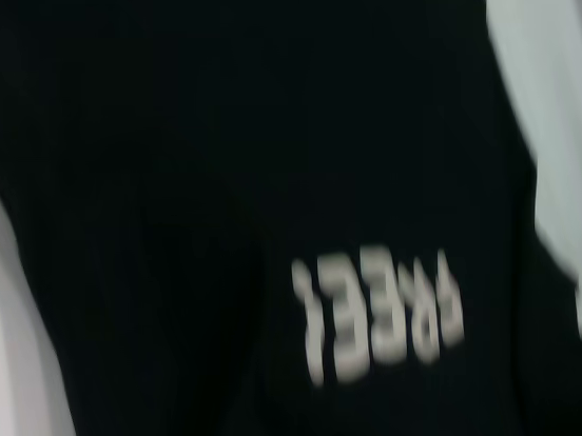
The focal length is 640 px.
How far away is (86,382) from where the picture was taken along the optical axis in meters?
0.230

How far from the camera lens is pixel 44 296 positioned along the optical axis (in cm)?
22.7

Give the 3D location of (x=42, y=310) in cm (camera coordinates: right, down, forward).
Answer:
(-8.7, 3.2, 22.5)

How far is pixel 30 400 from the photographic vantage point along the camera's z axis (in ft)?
0.700

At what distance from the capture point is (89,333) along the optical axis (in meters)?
0.235

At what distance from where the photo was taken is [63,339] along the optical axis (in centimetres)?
22.8

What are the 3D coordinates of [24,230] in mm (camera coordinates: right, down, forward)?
(-94, 4, 228)

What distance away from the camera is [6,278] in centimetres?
21.8

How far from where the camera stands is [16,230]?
0.741ft

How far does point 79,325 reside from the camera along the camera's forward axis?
23.3 centimetres

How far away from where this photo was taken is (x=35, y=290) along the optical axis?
8.86 inches
